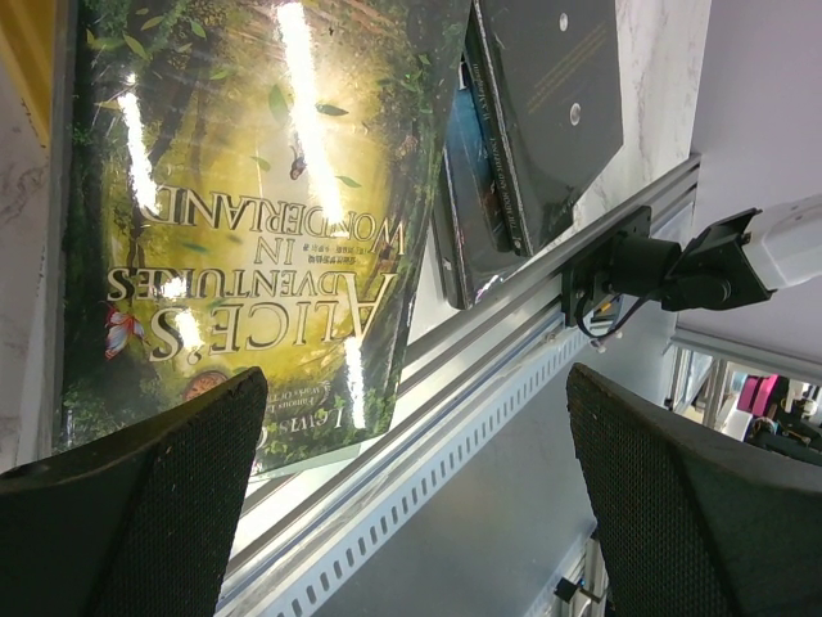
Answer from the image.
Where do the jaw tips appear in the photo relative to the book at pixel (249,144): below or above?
below

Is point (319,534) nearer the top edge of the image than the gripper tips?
no

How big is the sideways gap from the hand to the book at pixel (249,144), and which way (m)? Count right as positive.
-0.053

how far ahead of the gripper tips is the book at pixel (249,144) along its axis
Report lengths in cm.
6.5

